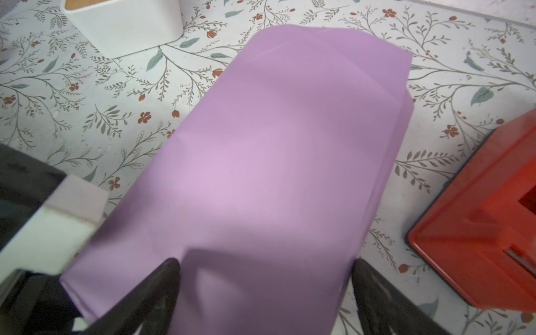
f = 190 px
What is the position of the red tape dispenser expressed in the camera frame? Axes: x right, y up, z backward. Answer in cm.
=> (12.5, -4.0, -11.2)
